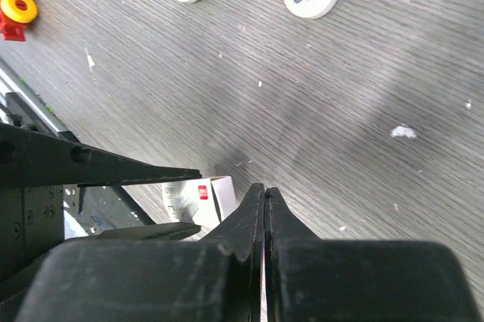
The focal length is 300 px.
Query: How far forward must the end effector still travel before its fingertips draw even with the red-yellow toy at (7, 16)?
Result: 21.9 centimeters or so.
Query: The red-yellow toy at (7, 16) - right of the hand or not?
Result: nope
